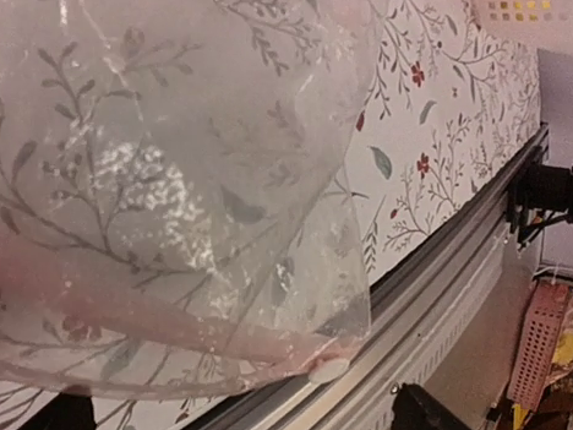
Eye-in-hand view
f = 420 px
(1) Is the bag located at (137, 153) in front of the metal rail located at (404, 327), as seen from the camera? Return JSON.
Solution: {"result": true}
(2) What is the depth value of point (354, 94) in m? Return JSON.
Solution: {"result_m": 0.21}
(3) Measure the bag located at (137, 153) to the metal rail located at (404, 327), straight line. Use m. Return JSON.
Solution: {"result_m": 0.25}
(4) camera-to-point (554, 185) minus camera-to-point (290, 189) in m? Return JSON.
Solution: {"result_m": 0.30}
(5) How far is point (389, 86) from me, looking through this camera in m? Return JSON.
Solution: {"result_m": 0.24}
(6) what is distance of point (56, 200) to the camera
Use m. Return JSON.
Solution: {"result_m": 0.11}
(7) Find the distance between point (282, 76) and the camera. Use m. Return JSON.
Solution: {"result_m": 0.17}
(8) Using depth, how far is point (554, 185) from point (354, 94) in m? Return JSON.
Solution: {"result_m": 0.42}
